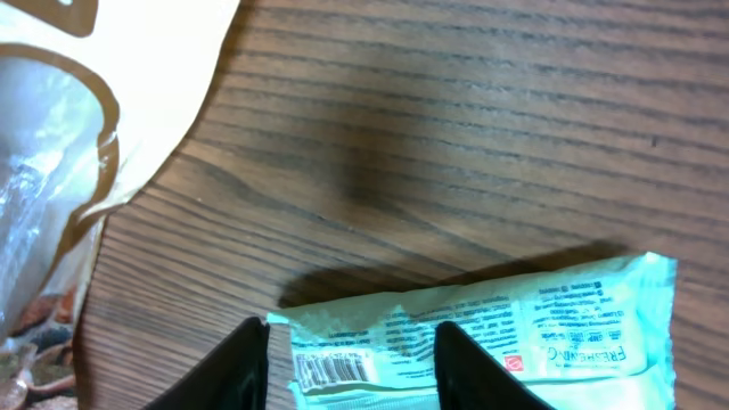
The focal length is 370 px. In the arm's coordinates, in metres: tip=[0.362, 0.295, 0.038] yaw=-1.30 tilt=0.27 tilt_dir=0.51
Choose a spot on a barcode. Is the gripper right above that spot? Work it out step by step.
Barcode: pixel (325, 369)
Where the gripper would land: (368, 278)
Error right in the picture ≈ -0.013 m
Error up in the picture ≈ -0.022 m
Picture right, in the arm's axes = (cos(yaw), sin(yaw)) = (cos(-1.30), sin(-1.30)) = (0.267, -0.964)
Picture up, in the arm's axes = (-sin(yaw), cos(yaw)) = (0.964, 0.267)
Move = error right × picture right + error up × picture up = -0.013 × (0.267, -0.964) + (-0.022) × (0.964, 0.267) = (-0.025, 0.007) m
New position = tip + move = (0.362, 0.295) + (-0.025, 0.007) = (0.337, 0.302) m
Length of the move = √((-0.025)² + 0.007²) = 0.026 m
Lined up (within 0.02 m)? 0.026 ≥ 0.02, so no
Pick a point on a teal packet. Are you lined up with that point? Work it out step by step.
Teal packet: pixel (571, 324)
Where the gripper would land: (368, 278)
Error right in the picture ≈ 0.060 m
Error up in the picture ≈ -0.001 m
Picture right, in the arm's axes = (cos(yaw), sin(yaw)) = (cos(-1.30), sin(-1.30)) = (0.267, -0.964)
Picture up, in the arm's axes = (-sin(yaw), cos(yaw)) = (0.964, 0.267)
Move = error right × picture right + error up × picture up = 0.060 × (0.267, -0.964) + (-0.001) × (0.964, 0.267) = (0.015, -0.058) m
New position = tip + move = (0.362, 0.295) + (0.015, -0.058) = (0.377, 0.237) m
Length of the move = √(0.015² + (-0.058)²) = 0.060 m
Lined up (within 0.02 m)? 0.060 ≥ 0.02, so no
